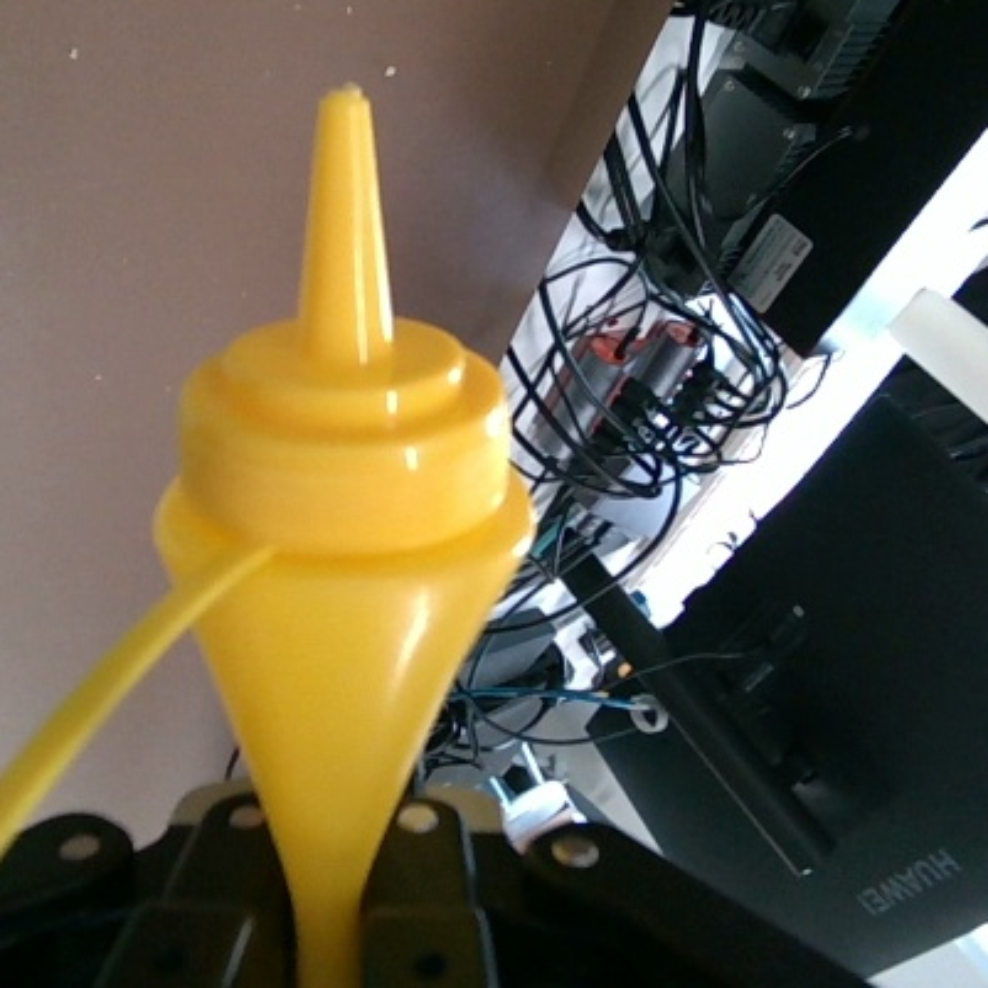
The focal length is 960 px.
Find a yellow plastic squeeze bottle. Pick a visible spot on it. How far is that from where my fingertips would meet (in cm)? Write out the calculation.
Where the fingertips would meet: pixel (362, 748), depth ≈ 16.4 cm
Yellow plastic squeeze bottle: pixel (346, 434), depth ≈ 10.3 cm
Forward = object depth − fingertip depth = 10.3 − 16.4 = -6.1 cm
Right of the fingertips ≈ 0.2 cm
Down from the fingertips ≈ -5.6 cm
Straight-line distance = √(forward² + right² + down²) = √((-6.1)² + 0.2² + (-5.6)²) = 8.3 cm
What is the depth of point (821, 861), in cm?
70.4
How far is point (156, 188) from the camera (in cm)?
35.8
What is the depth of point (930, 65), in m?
0.453
